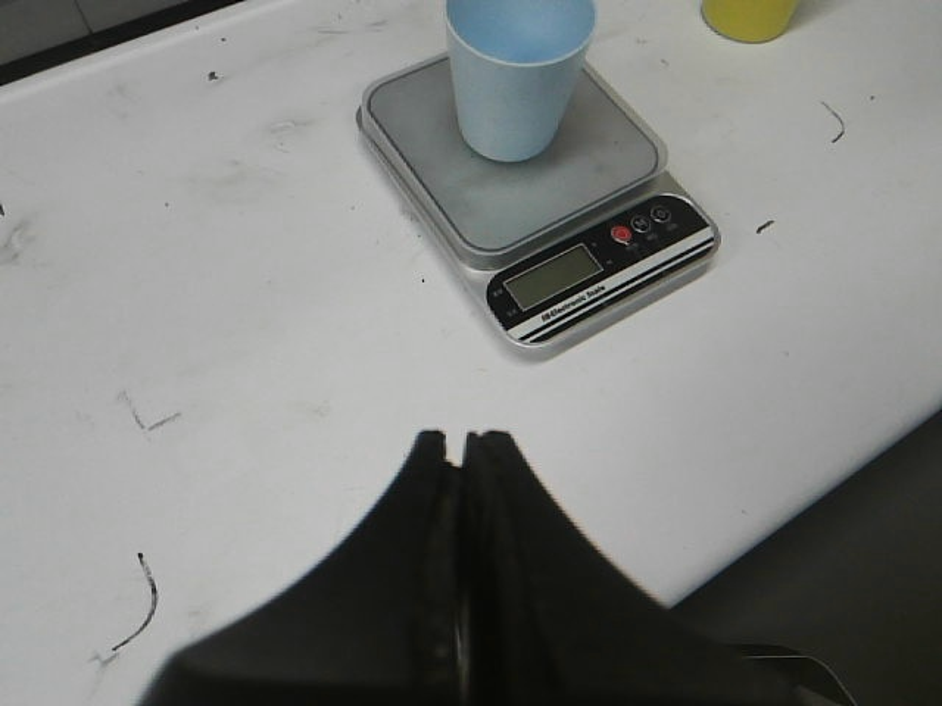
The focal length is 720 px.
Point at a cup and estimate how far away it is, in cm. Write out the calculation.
Position in the image: (511, 91)
Opposite edges: (452, 80), (576, 80)
Span in the image = 576 − 452 = 124 px
Physical span ≈ 6.4 cm
Depth = focal length × physical span ÷ span in the image = 720 × 6.4 ÷ 124 = 37.2 cm
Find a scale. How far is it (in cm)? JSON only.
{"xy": [567, 239], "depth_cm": 41.1}
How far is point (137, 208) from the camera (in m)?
0.437
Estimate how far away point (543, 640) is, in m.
0.064
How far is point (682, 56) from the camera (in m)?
0.516
